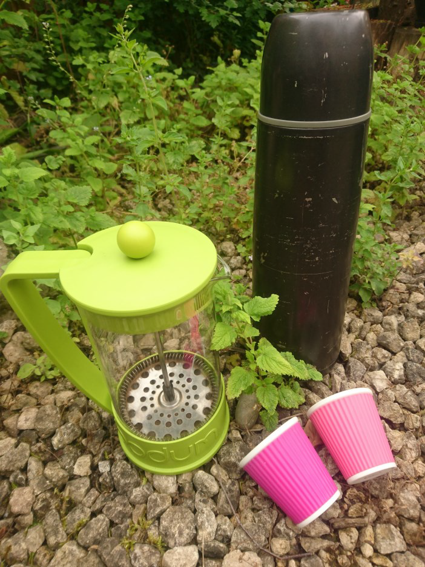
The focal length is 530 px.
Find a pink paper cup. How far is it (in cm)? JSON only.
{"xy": [292, 473], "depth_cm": 39.9}
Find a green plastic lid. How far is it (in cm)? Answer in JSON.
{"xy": [141, 274], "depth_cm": 35.4}
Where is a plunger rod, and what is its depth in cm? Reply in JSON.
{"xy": [164, 372], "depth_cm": 45.9}
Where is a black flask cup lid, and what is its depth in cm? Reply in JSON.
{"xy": [318, 69], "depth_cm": 35.6}
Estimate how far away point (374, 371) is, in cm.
52.3
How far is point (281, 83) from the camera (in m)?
0.369
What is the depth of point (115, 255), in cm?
37.1
